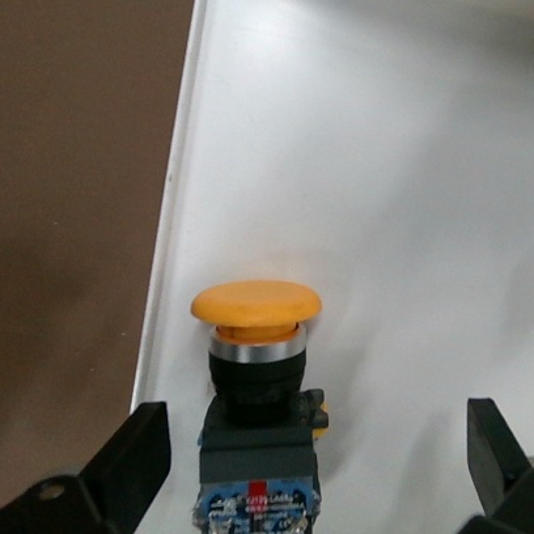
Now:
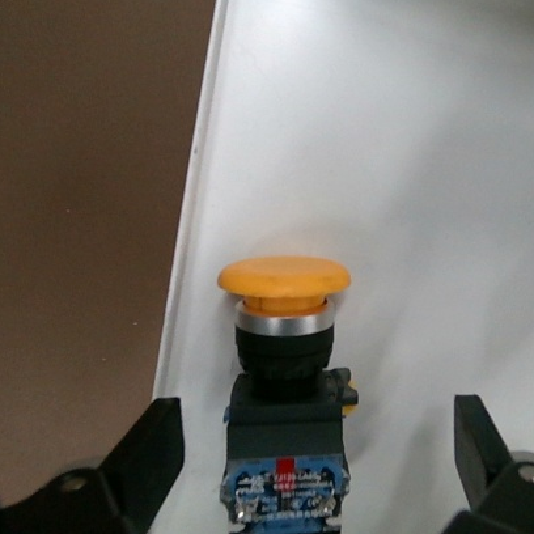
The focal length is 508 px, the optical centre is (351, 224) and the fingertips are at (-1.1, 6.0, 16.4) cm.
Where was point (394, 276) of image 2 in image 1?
[368, 298]
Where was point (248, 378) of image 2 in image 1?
[221, 402]
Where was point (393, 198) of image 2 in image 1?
[367, 220]
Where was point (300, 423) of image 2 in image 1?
[268, 448]
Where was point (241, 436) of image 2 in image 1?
[213, 460]
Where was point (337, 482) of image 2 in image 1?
[308, 503]
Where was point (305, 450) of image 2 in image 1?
[277, 473]
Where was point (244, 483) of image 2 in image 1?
[216, 506]
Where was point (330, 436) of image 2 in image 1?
[301, 459]
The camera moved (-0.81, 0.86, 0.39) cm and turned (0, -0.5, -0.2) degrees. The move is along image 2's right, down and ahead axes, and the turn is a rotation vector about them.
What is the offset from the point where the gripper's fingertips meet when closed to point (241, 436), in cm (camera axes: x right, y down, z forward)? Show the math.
Match in image 1: (213, 460)
Lens distortion: small
Corrected for the turn = (213, 460) rotated by (0, 0.5, 0.2) degrees = (217, 459)
Shift in x = 217 - 241 = -24 px
Pixels from centre = 217 - 351 = -134 px
Depth = (focal length · move right - pixels from centre · move ahead) / shift = (508 · (-0.81) - (-134) · 0.39) / (-24) = (-411.48 - (-52.26)) / (-24) = -359.22 / (-24) = 15.0 cm
Right of the camera = (x - centre x) · depth / focal length = (241 - 351) · 15.0 / 508 = -3.2 cm
Down from the camera = (y - centre y) · depth / focal length = (436 - 224) · 15.0 / 508 = 6.3 cm
Offset = (right, down, depth) - fingertips = (-3.2, 6.3, 15.0) - (-1.1, 6.0, 16.4) = (-2.1, 0.3, -1.4) cm
Between the fingers? maybe
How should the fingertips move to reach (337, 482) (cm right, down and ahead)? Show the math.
Match in image 1: (308, 503)
Lens distortion: small
Corrected for the turn = (308, 503) rotated by (0, 0.5, 0.2) degrees = (311, 503)
Shift in x = 311 - 337 = -26 px
Pixels from centre = 311 - 351 = -40 px
Depth = (focal length · move right - pixels from centre · move ahead) / shift = (508 · (-0.81) - (-40) · 0.39) / (-26) = (-411.48 - (-15.6)) / (-26) = -395.88 / (-26) = 15.2 cm
Right of the camera = (x - centre x) · depth / focal length = (337 - 351) · 15.2 / 508 = -0.4 cm
Down from the camera = (y - centre y) · depth / focal length = (482 - 224) · 15.2 / 508 = 7.7 cm
Offset = (right, down, depth) - fingertips = (-0.4, 7.7, 15.2) - (-1.1, 6.0, 16.4) = (0.7, 1.7, -1.2) cm
Between the fingers? maybe
